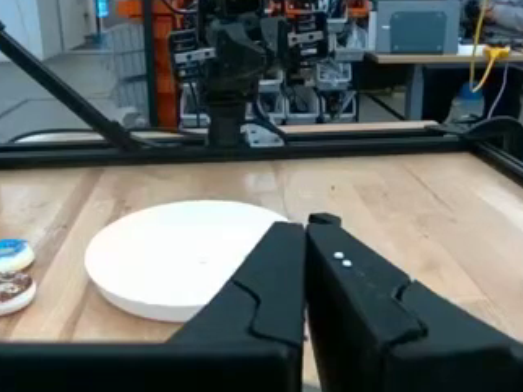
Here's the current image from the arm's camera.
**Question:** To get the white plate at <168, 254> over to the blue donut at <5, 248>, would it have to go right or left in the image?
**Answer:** left

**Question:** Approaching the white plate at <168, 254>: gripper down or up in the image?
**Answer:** down

